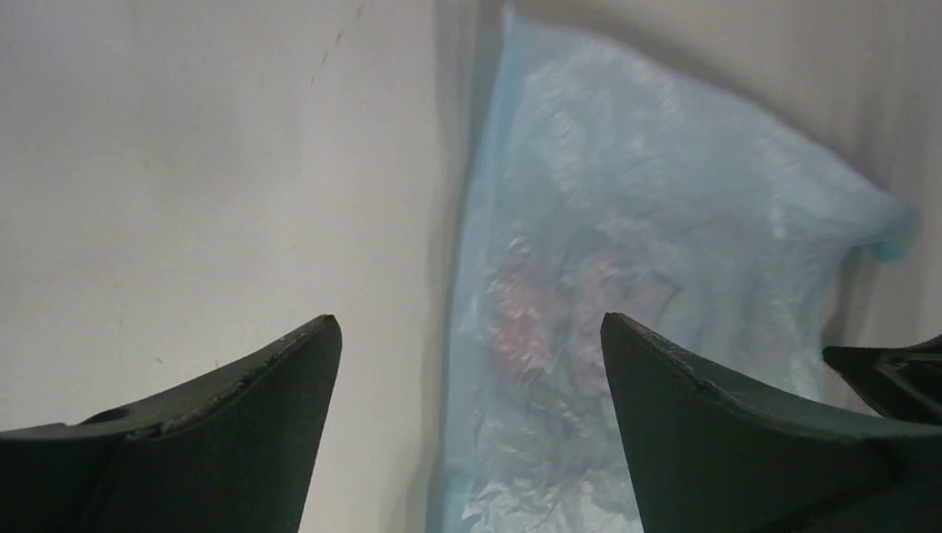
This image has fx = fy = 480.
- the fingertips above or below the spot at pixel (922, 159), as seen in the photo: Below
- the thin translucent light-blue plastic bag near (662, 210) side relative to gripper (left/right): Right
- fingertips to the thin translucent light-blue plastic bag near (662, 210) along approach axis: 13.6 cm
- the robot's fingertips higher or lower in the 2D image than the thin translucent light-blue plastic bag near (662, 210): Lower
